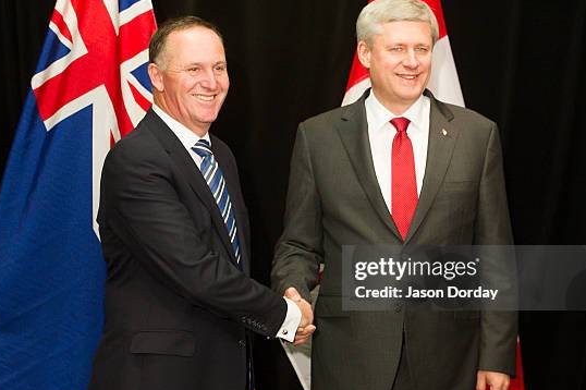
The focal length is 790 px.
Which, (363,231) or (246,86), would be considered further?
(246,86)

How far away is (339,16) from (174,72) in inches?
51.0

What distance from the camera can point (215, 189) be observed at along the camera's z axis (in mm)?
2265

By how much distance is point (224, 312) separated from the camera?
213 cm

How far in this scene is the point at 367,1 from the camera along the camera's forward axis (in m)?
3.40

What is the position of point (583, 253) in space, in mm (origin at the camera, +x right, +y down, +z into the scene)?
(1316, 264, 3607)

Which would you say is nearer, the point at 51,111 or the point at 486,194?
the point at 486,194

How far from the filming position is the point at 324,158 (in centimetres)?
234

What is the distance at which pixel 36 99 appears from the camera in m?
2.92

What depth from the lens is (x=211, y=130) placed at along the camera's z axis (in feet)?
11.2

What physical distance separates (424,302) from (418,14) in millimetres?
826

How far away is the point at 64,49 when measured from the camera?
116 inches

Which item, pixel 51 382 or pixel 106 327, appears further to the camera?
pixel 51 382

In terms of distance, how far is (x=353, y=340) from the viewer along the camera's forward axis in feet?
7.39

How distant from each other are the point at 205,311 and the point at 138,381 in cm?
26

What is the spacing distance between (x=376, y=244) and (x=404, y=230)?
0.09 metres

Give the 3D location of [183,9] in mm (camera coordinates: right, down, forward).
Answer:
(-462, -784, 3349)

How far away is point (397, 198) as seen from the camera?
2.24 meters

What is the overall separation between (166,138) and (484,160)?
90 cm

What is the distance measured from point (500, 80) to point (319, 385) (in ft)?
5.92

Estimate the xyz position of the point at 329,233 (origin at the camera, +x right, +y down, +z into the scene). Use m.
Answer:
(0.11, 0.11, 2.31)
